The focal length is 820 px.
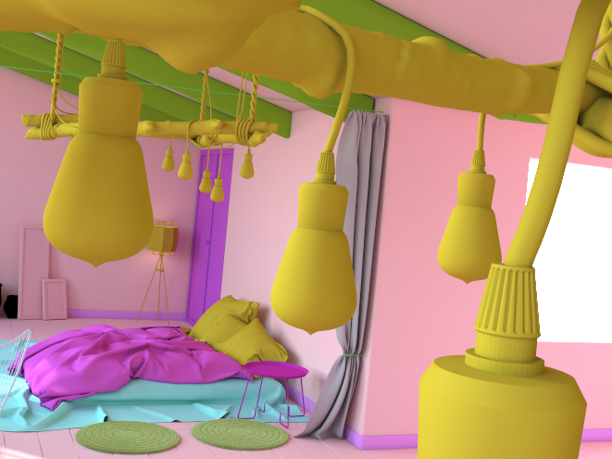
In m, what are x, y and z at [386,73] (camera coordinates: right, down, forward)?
(0.10, -0.19, 1.01)

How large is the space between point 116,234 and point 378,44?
1.43 ft

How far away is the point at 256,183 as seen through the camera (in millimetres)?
9819

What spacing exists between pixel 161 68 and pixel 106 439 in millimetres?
3771

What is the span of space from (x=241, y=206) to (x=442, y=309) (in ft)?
12.9

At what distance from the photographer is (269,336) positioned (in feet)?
28.1

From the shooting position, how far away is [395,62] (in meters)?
1.02

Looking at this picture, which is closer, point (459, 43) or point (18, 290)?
point (459, 43)

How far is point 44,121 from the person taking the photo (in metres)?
6.00

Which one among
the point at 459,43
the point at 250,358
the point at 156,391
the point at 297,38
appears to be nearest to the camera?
the point at 297,38

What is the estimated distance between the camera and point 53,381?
7342mm

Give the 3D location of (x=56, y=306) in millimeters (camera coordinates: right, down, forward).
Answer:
(-3476, 1069, 11526)

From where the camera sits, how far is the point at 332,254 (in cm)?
93

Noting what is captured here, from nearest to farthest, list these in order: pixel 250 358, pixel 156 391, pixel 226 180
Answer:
1. pixel 156 391
2. pixel 250 358
3. pixel 226 180

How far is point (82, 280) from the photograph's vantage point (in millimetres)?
11812

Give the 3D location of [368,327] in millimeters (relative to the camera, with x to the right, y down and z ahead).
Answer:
(519, 819, 6901)

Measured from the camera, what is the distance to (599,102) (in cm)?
138

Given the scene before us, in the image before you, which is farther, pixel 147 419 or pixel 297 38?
pixel 147 419

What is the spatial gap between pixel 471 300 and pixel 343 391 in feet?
4.49

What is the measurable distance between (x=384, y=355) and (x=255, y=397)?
1703 mm

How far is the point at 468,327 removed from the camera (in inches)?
282

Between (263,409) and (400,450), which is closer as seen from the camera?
(400,450)

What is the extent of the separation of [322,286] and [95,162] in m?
0.30
